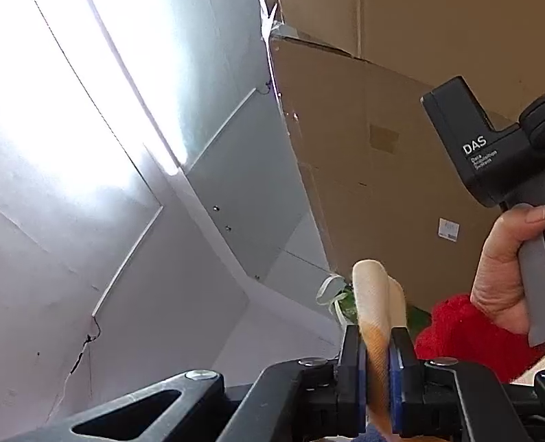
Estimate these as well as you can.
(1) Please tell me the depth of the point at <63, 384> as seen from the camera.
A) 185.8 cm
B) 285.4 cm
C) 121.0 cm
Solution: A) 185.8 cm
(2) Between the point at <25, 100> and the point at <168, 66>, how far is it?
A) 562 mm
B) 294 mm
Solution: A) 562 mm
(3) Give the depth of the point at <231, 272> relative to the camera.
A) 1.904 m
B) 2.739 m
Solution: B) 2.739 m
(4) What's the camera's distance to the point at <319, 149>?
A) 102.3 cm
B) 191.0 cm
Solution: A) 102.3 cm
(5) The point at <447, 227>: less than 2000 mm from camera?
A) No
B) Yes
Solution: B) Yes
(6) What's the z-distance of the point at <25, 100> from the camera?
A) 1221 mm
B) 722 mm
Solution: A) 1221 mm
